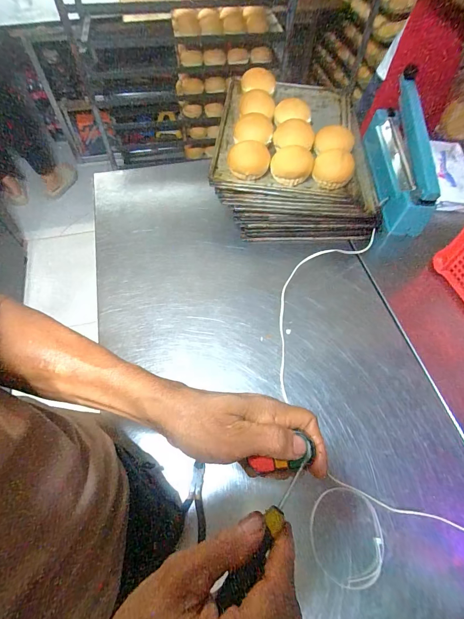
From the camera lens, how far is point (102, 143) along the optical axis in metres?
1.808

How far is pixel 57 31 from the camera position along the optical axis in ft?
4.229

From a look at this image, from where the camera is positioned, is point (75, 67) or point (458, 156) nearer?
point (458, 156)

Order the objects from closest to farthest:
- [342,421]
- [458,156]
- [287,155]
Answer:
1. [342,421]
2. [287,155]
3. [458,156]

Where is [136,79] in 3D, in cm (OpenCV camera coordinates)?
(-44.7, -106.8, 143.2)

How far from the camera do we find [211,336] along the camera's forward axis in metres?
0.627

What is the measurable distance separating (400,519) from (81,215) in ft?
6.255

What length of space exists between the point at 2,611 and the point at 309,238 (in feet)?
2.426

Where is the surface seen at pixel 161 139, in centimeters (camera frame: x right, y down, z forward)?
(-39.9, -96.0, 173.6)

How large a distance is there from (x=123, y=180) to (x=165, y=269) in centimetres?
33.5

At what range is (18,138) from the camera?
5.035ft

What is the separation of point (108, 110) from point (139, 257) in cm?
136.5

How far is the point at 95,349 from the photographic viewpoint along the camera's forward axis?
29.2 cm

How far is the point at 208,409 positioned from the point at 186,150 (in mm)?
1632

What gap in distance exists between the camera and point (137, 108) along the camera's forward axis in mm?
1580

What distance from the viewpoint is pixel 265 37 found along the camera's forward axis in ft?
4.004

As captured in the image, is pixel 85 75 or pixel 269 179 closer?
pixel 269 179

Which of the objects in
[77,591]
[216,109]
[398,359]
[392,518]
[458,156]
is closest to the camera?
[77,591]

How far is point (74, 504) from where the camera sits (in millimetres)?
277

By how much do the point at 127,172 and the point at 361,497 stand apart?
3.042ft

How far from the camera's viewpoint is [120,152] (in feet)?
6.080

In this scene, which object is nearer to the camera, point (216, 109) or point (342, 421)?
point (342, 421)

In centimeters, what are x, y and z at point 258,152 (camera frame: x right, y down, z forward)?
(5.8, -33.9, 66.5)
